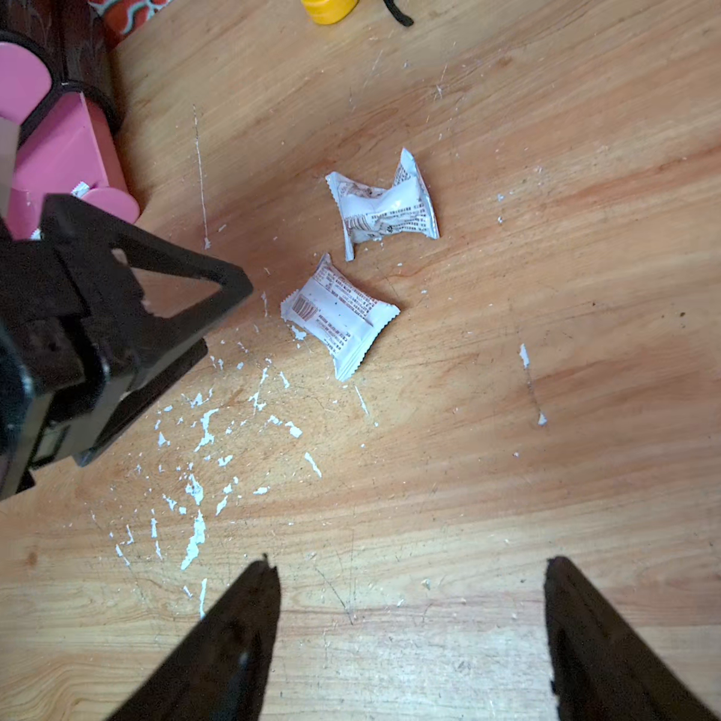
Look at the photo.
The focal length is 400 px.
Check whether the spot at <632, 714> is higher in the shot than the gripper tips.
no

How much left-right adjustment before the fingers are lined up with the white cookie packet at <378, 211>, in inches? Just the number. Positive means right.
-0.8

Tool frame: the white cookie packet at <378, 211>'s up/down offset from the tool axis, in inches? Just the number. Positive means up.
+1.9

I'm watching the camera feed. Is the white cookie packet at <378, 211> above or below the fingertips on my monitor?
above

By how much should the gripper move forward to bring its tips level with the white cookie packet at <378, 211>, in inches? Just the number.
7.8

